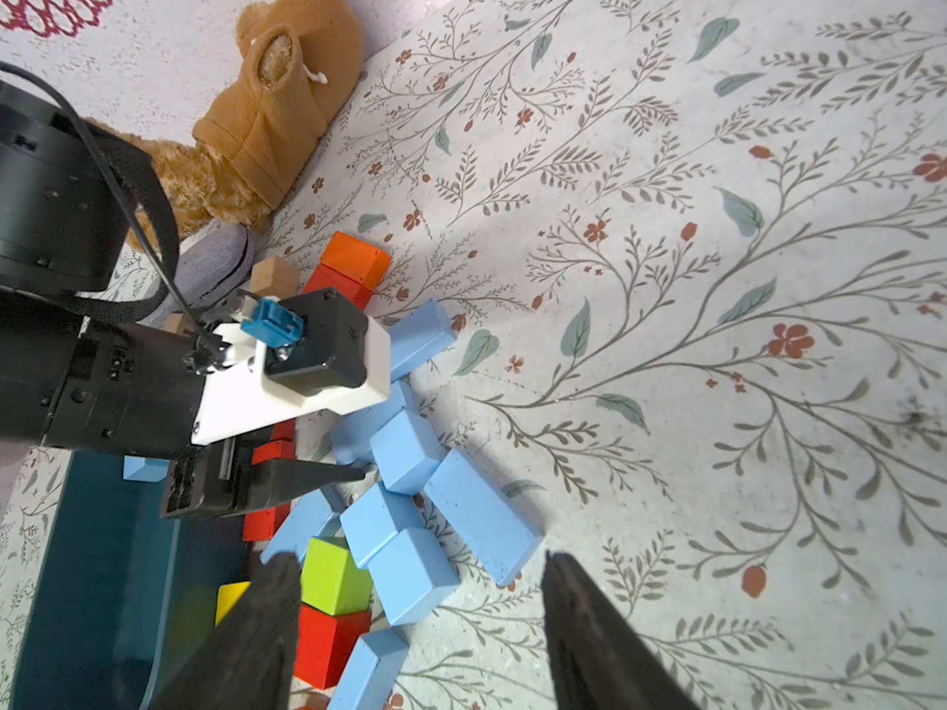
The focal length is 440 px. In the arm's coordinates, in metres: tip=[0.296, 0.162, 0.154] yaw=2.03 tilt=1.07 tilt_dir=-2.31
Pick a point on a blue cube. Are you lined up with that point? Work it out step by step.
Blue cube: at (407, 448)
Going straight down, the gripper lands at: (596, 582)
Error right in the picture ≈ -0.083 m
Error up in the picture ≈ 0.061 m
Picture right, in the arm's axes = (cos(yaw), sin(yaw)) = (cos(2.03), sin(2.03)) = (-0.443, 0.896)
Picture up, in the arm's axes = (-sin(yaw), cos(yaw)) = (-0.896, -0.443)
Move = error right * picture right + error up * picture up = -0.083 * (-0.443, 0.896) + 0.061 * (-0.896, -0.443) = (-0.018, -0.101) m
Goal = tip + move = (0.296, 0.162) + (-0.018, -0.101) = (0.278, 0.061) m
Length of the move = sqrt((-0.018)^2 + (-0.101)^2) = 0.103 m
Lined up (within 0.02 m)? 0.103 >= 0.02, so no
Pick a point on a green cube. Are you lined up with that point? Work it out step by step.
Green cube: at (337, 585)
Going straight down, the gripper lands at: (596, 582)
Error right in the picture ≈ -0.127 m
Error up in the picture ≈ -0.003 m
Picture right, in the arm's axes = (cos(yaw), sin(yaw)) = (cos(2.03), sin(2.03)) = (-0.443, 0.896)
Picture up, in the arm's axes = (-sin(yaw), cos(yaw)) = (-0.896, -0.443)
Move = error right * picture right + error up * picture up = -0.127 * (-0.443, 0.896) + (-0.003) * (-0.896, -0.443) = (0.059, -0.112) m
Goal = tip + move = (0.296, 0.162) + (0.059, -0.112) = (0.355, 0.050) m
Length of the move = sqrt(0.059^2 + (-0.112)^2) = 0.127 m
Lined up (within 0.02 m)? 0.127 >= 0.02, so no
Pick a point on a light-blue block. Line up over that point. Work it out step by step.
Light-blue block: at (490, 524)
Going straight down, the gripper lands at: (596, 582)
Error right in the picture ≈ -0.043 m
Error up in the picture ≈ 0.023 m
Picture right, in the arm's axes = (cos(yaw), sin(yaw)) = (cos(2.03), sin(2.03)) = (-0.443, 0.896)
Picture up, in the arm's axes = (-sin(yaw), cos(yaw)) = (-0.896, -0.443)
Move = error right * picture right + error up * picture up = -0.043 * (-0.443, 0.896) + 0.023 * (-0.896, -0.443) = (-0.002, -0.049) m
Goal = tip + move = (0.296, 0.162) + (-0.002, -0.049) = (0.294, 0.113) m
Length of the move = sqrt((-0.002)^2 + (-0.049)^2) = 0.049 m
Already lined up (within 0.02 m)? 0.049 >= 0.02, so no
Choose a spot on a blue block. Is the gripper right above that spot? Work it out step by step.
Blue block: at (411, 571)
Going straight down, the gripper lands at: (596, 582)
Error right in the picture ≈ -0.080 m
Error up in the picture ≈ 0.004 m
Picture right, in the arm's axes = (cos(yaw), sin(yaw)) = (cos(2.03), sin(2.03)) = (-0.443, 0.896)
Picture up, in the arm's axes = (-sin(yaw), cos(yaw)) = (-0.896, -0.443)
Move = error right * picture right + error up * picture up = -0.080 * (-0.443, 0.896) + 0.004 * (-0.896, -0.443) = (0.032, -0.073) m
Goal = tip + move = (0.296, 0.162) + (0.032, -0.073) = (0.328, 0.089) m
Length of the move = sqrt(0.032^2 + (-0.073)^2) = 0.080 m
Lined up (within 0.02 m)? 0.080 >= 0.02, so no
